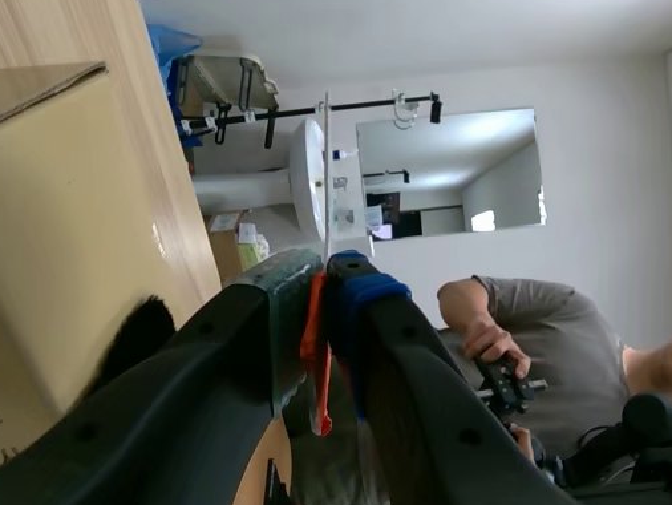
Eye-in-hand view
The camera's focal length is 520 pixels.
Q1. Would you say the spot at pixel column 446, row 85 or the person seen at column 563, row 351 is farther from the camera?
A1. the spot at pixel column 446, row 85

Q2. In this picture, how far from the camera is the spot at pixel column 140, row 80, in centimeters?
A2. around 48.0cm

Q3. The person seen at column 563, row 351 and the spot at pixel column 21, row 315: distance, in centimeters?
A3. around 103.0cm

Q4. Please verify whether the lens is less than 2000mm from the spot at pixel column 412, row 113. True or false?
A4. false

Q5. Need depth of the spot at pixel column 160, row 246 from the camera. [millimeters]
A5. around 228mm

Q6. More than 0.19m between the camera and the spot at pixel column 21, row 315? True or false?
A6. false

